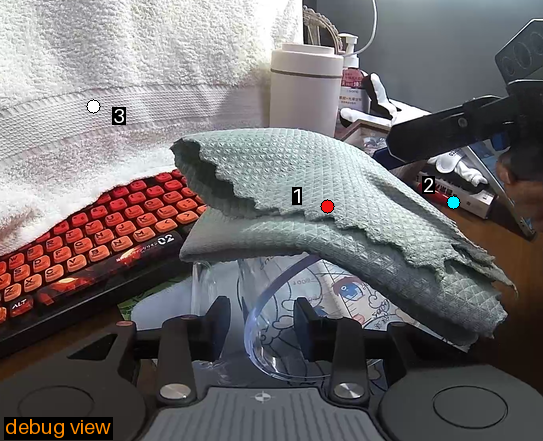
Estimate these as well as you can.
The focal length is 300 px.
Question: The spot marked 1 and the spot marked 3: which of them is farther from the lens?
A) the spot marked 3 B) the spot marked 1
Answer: A)

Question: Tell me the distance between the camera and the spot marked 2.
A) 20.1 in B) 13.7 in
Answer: B)

